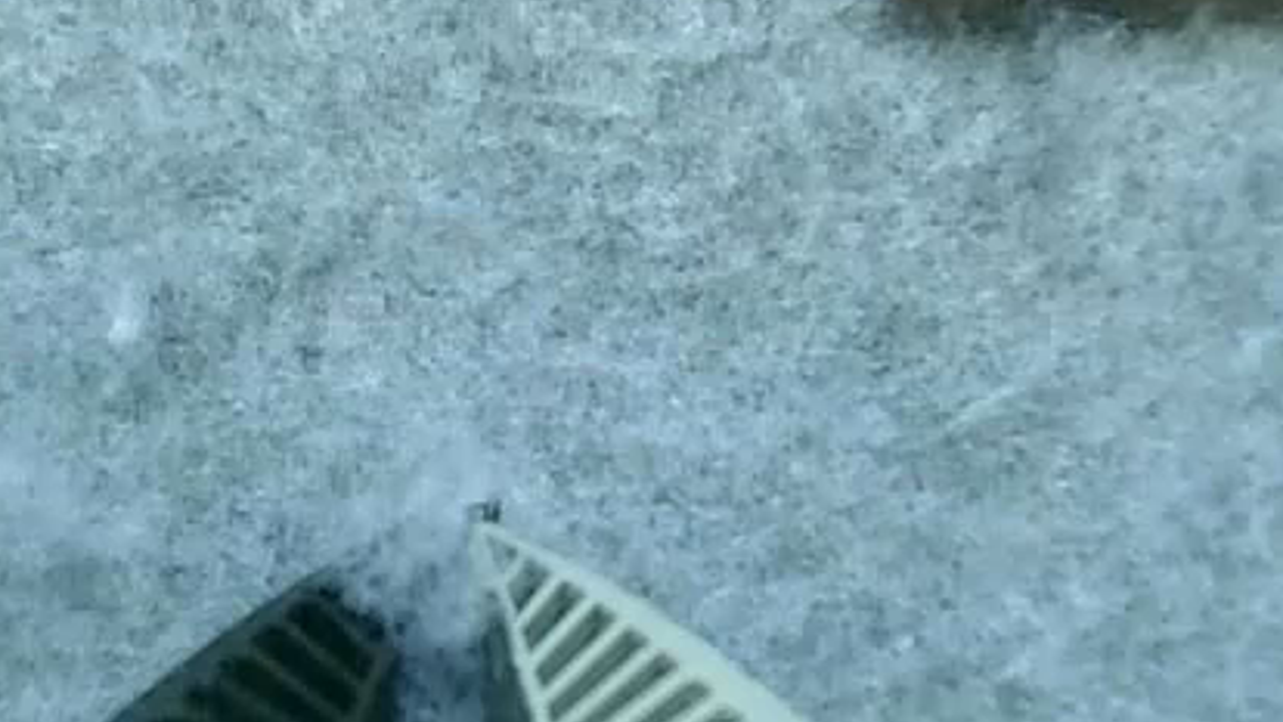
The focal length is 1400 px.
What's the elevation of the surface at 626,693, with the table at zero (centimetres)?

3.2cm.

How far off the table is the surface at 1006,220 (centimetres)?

0.0cm.

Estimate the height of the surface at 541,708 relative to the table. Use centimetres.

3.3cm.

